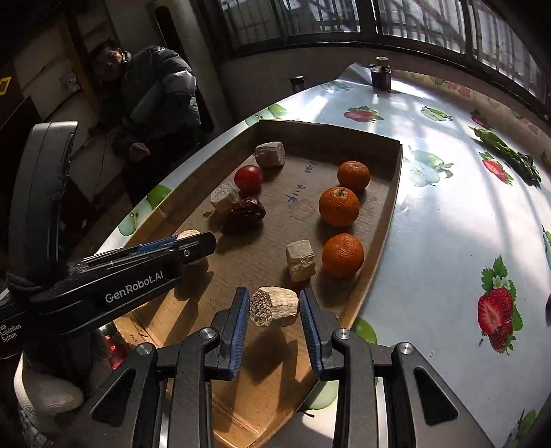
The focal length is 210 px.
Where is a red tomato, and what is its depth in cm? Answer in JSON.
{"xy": [248, 177], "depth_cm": 21.3}
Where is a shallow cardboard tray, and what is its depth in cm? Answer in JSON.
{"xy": [389, 214], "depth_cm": 14.1}
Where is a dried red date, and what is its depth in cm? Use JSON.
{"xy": [243, 215], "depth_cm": 18.1}
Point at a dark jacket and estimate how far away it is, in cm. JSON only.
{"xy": [155, 100], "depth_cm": 67.4}
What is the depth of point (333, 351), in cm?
7.0
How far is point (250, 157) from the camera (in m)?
0.282
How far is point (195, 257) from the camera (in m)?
0.147
